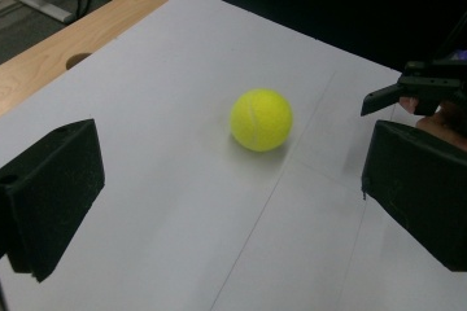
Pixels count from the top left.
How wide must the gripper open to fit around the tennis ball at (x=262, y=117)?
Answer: 64 mm.
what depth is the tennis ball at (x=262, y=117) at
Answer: 275 mm.
